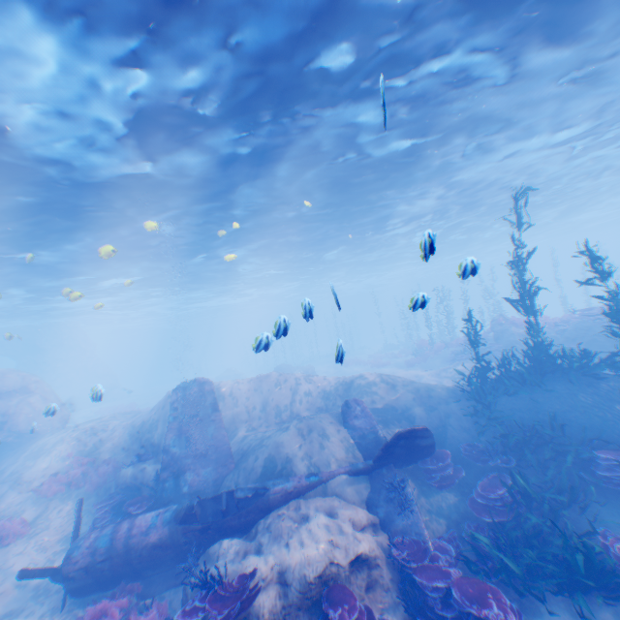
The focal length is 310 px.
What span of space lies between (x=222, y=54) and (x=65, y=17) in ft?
10.9

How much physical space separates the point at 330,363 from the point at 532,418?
31.5m

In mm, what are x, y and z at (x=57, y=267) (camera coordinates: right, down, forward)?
(-17973, -3001, 22078)

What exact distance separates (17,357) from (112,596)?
49.1m

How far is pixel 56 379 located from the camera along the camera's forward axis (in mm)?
42719

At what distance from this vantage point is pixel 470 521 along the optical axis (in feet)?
27.0

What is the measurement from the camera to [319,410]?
45.6ft

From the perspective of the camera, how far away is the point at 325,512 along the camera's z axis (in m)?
8.03

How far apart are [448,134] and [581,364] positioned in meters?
10.8

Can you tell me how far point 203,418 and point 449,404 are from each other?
9703 mm

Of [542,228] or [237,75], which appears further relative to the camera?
[542,228]

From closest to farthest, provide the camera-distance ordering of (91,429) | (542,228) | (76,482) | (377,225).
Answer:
1. (76,482)
2. (91,429)
3. (377,225)
4. (542,228)

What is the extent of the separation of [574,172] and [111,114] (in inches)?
1127

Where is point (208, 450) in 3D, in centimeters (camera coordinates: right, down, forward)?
(-375, 522, 1148)

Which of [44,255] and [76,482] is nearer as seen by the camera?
[76,482]

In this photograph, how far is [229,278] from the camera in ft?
121

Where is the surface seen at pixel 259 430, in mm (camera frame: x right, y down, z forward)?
(-2174, 5155, 13250)

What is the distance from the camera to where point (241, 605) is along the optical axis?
5.72 meters

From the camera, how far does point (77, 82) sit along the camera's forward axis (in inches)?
320

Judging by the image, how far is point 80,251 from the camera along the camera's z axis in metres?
19.8

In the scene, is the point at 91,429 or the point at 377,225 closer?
the point at 91,429

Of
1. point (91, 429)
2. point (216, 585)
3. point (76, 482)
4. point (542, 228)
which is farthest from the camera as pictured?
point (542, 228)

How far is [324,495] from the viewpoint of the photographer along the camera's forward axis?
8.69 m
